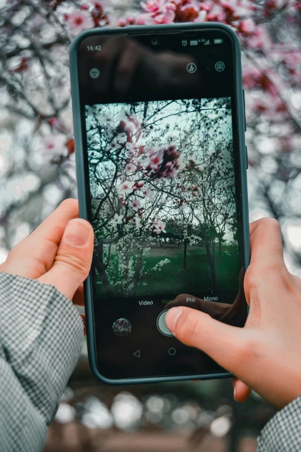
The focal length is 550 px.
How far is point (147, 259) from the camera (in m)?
0.252
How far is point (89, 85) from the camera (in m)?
0.240
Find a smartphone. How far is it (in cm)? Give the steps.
Pixel: (159, 190)
Opposite edges: (159, 381), (162, 26)
Apparent size = sqrt((162 - 159)**2 + (381 - 26)**2) = 355 px
Physical size ~ 16.0 cm
Distance from the camera = focal length * physical size / apparent size = 550 * 16.0 / 355 = 24.8 cm
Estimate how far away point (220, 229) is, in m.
0.250
